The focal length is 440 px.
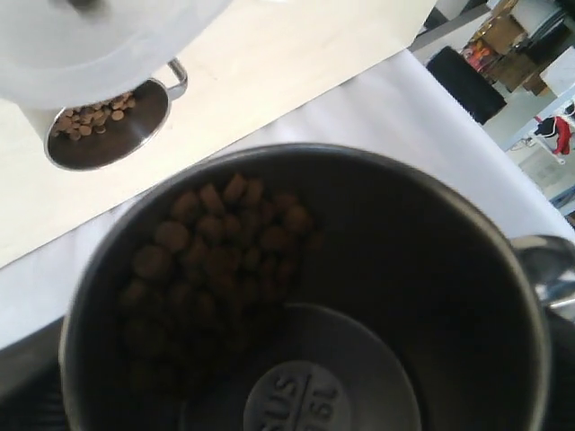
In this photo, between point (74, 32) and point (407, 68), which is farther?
point (407, 68)

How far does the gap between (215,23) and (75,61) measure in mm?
315

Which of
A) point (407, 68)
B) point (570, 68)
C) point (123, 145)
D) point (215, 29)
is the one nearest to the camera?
point (123, 145)

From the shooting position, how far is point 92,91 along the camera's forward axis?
0.115 m

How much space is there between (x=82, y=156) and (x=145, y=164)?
214 mm

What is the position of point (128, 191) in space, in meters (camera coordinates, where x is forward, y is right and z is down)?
(0.549, -0.195, -0.007)

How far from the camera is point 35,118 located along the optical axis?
262 millimetres

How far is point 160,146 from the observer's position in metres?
0.513

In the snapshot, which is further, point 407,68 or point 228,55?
point 407,68

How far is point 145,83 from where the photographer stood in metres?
0.311

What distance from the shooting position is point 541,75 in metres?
3.105

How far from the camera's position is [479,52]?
10.902 ft

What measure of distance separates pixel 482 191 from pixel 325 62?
0.292m

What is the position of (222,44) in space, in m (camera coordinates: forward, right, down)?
(0.439, -0.064, -0.151)

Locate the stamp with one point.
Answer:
[293, 394]

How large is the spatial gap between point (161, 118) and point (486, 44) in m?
3.499

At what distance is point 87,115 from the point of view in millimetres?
305

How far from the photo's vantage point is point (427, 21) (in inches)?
37.10
